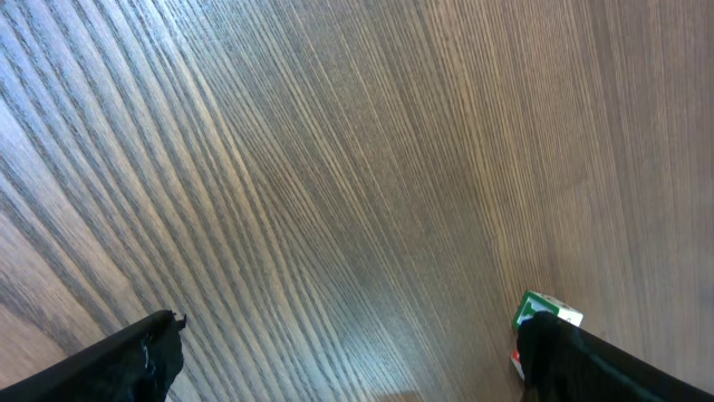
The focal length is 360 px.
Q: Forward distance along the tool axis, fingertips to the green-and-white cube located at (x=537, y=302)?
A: 137 millimeters
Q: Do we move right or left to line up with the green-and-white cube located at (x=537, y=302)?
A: Right
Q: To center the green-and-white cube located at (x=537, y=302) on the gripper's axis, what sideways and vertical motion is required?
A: 133 millimeters to the right / 112 millimeters down
